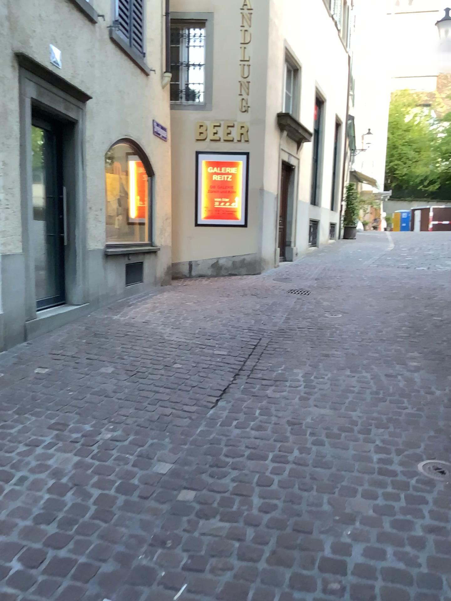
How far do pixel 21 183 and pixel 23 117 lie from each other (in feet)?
1.79

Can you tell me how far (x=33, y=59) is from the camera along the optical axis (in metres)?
4.24

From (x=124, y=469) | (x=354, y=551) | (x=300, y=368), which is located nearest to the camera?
(x=354, y=551)

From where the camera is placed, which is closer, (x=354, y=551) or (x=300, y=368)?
(x=354, y=551)

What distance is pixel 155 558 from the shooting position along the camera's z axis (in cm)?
188

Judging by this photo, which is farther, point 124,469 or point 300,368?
point 300,368

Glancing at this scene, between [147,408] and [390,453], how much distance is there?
149 centimetres

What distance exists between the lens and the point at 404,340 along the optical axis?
15.9ft

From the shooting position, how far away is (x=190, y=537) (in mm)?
2006

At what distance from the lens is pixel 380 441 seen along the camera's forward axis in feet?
9.23

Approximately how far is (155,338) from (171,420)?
5.90 feet

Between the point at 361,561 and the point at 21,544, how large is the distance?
50.8 inches

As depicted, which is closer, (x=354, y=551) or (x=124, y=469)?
(x=354, y=551)

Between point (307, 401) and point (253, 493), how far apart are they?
1.19m

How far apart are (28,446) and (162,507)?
0.87 metres

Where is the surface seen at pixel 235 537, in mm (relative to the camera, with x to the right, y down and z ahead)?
(41, 977, 2002)

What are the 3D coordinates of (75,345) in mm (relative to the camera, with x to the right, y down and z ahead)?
(-1328, 456, 4441)

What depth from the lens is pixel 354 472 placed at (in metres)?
2.49

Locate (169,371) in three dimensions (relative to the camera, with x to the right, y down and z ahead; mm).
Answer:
(-441, 613, 3973)

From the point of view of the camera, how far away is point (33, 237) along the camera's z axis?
15.1 ft

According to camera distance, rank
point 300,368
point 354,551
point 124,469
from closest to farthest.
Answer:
point 354,551, point 124,469, point 300,368

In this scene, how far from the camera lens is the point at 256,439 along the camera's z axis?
287 cm

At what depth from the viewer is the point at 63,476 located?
2383 millimetres
